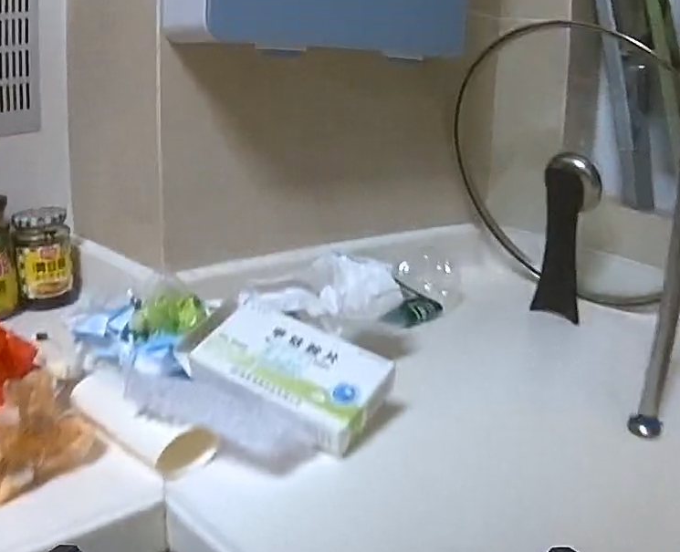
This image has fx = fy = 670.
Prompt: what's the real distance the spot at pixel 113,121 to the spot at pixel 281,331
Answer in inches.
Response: 11.9 inches

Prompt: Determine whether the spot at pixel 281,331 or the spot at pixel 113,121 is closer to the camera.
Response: the spot at pixel 281,331

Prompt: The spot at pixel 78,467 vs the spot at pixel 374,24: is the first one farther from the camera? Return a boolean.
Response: false

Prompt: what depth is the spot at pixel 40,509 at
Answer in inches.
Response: 13.7 inches

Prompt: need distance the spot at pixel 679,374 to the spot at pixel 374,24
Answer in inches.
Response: 16.8 inches

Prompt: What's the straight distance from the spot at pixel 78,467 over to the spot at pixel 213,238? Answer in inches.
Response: 10.9 inches

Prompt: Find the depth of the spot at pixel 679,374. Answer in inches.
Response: 23.1 inches

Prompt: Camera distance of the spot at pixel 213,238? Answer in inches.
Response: 24.4 inches

